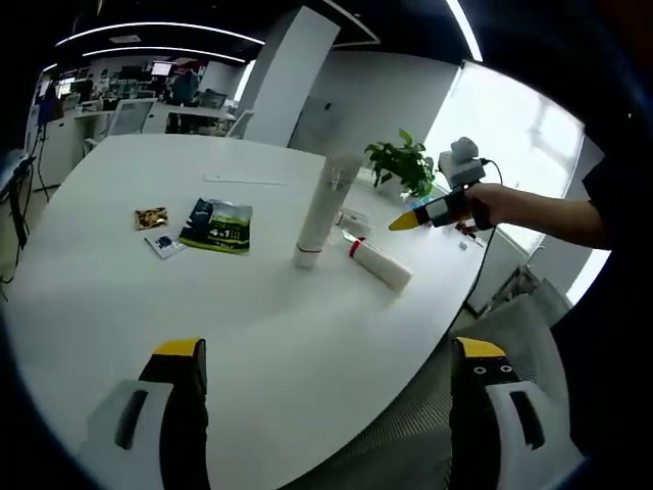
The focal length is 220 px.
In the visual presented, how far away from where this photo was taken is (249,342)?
0.201m

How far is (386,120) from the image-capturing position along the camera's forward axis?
249.9 cm

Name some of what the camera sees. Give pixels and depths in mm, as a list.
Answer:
- green packet [219,225]: 337 mm
- potted plant [403,163]: 960 mm
- card [163,244]: 246 mm
- white table [152,306]: 171 mm
- tall white tube [318,209]: 293 mm
- small snack bag [151,216]: 272 mm

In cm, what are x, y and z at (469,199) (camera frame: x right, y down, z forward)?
(21.2, -6.9, 27.5)

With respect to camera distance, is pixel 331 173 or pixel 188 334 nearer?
pixel 188 334

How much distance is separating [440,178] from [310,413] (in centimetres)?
265.8

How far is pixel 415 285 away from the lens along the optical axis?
0.437 meters

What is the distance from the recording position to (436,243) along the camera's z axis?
30.23 inches

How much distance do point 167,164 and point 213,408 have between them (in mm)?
604

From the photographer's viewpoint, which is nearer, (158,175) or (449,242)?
(158,175)

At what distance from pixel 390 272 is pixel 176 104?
3375 millimetres

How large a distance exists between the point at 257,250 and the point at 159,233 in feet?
0.552

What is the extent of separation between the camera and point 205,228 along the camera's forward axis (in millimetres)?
315

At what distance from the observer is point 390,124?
247.2cm

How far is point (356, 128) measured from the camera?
110.54 inches

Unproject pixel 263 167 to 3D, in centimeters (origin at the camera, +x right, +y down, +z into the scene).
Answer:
(-23.2, -26.7, 69.0)

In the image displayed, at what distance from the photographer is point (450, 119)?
77.93 inches

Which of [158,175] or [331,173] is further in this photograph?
[158,175]
